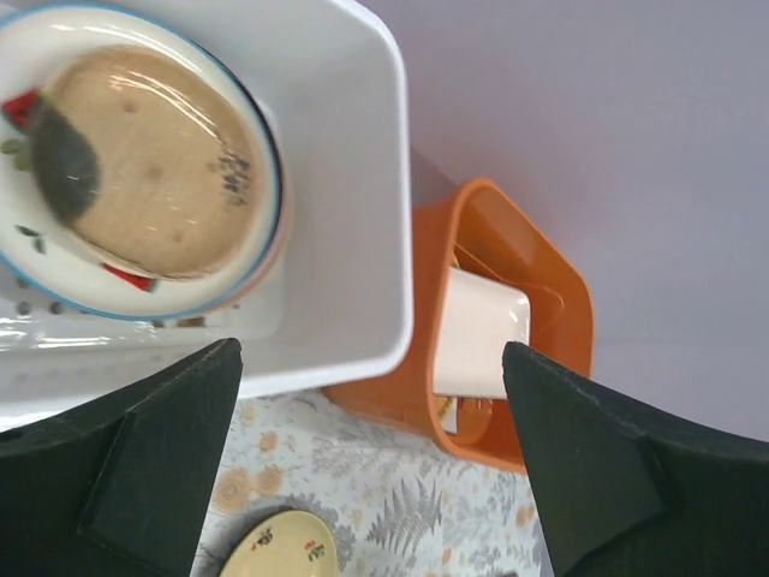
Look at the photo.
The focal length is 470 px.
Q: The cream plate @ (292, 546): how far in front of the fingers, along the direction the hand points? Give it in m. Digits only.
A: 0.023
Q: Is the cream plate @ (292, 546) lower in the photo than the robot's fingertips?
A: yep
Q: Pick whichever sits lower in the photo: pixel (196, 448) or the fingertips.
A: pixel (196, 448)
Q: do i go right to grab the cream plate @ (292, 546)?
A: nope
